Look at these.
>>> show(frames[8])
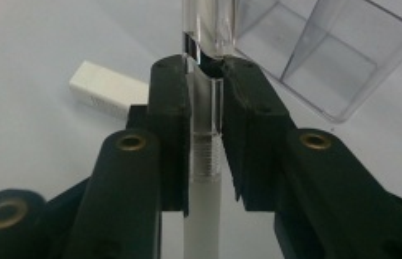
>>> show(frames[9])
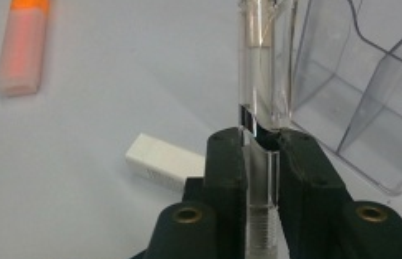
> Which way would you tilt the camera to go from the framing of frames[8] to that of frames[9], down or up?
up
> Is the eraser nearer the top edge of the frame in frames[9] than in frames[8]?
no
